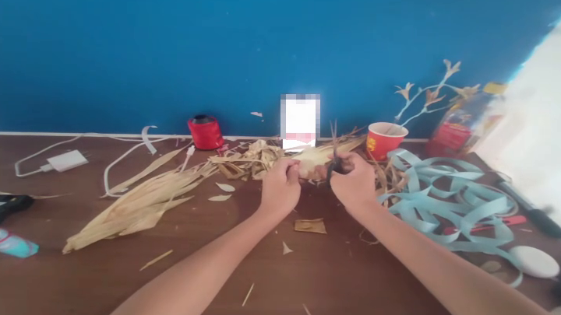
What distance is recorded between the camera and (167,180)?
43.5cm

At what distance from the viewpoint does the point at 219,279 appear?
298 mm

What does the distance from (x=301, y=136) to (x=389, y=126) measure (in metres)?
0.183

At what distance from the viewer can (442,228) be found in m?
0.369

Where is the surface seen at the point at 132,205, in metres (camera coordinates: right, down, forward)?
(-0.236, 0.100, 0.390)

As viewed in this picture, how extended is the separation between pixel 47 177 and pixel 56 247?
21.0cm

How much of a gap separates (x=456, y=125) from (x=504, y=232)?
245mm

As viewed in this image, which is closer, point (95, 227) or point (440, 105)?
point (95, 227)

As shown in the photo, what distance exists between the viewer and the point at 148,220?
35.1 centimetres

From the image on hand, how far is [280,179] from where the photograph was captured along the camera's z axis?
1.258 feet

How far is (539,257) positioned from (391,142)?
0.973 feet

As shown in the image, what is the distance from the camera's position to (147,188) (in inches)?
16.28

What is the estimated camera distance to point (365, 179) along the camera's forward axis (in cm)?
36.3

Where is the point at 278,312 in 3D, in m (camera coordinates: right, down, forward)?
(-0.001, 0.238, 0.283)

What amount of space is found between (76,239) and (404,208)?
19.72 inches

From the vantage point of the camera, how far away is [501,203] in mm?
377

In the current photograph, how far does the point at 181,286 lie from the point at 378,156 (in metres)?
0.438

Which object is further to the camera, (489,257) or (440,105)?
(440,105)

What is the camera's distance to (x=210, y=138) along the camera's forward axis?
52.8cm

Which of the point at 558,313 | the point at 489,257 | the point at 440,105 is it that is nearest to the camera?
the point at 558,313

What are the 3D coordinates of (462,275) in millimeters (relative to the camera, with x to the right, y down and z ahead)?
(199, 172, 267)

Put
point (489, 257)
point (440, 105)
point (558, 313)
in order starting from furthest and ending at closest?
point (440, 105) > point (489, 257) > point (558, 313)
